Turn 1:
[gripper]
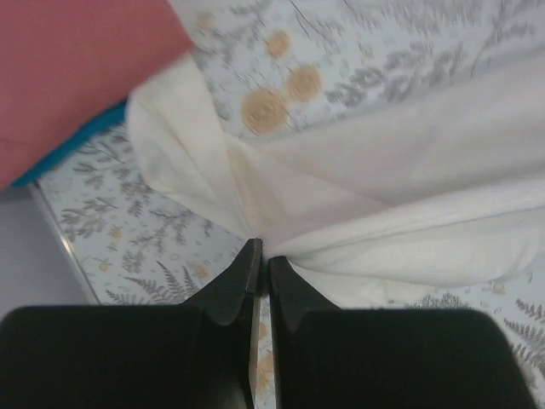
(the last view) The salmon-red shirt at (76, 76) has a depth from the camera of 0.26 m.
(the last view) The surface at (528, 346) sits 0.29 m from the camera.
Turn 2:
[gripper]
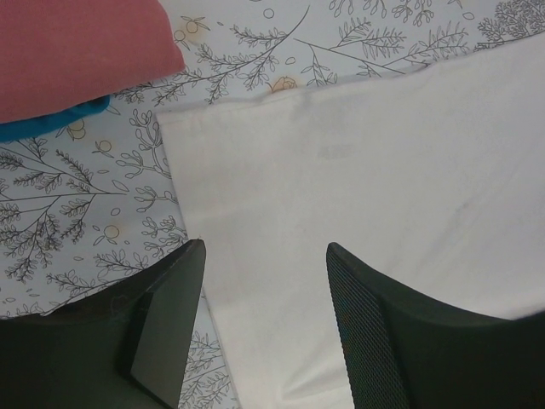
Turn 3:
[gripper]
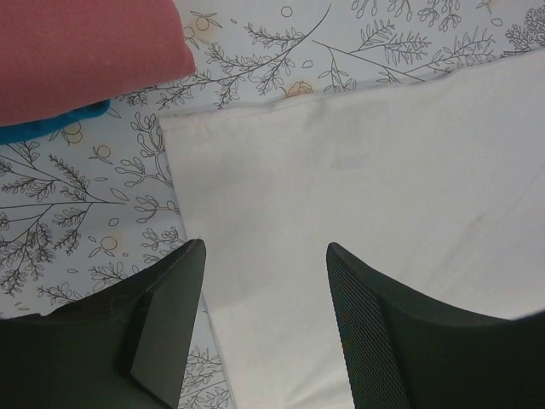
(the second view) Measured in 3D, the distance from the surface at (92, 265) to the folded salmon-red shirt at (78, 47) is 0.13 m.
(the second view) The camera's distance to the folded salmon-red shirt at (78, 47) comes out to 0.15 m.
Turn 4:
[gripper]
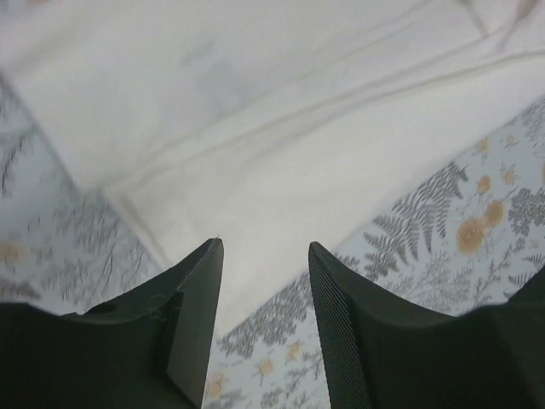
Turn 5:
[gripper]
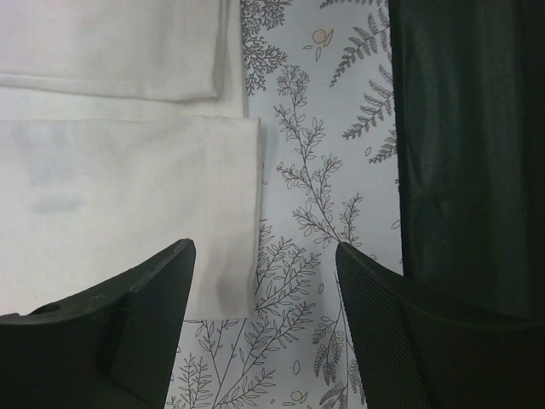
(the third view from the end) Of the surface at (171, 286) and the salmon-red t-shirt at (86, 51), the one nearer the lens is the surface at (171, 286).
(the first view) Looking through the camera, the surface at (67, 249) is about 0.35 m away.
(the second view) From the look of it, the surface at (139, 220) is 0.22 m from the camera.
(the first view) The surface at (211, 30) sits 0.28 m from the camera.
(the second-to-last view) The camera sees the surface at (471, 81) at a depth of 0.32 m.
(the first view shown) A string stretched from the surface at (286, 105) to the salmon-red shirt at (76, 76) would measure 0.17 m.
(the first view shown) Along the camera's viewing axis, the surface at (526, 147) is 0.25 m out.
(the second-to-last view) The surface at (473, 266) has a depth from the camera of 0.37 m.
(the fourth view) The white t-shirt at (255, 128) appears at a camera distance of 0.26 m.
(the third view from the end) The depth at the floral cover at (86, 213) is 0.19 m.
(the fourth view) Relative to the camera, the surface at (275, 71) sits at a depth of 0.25 m.
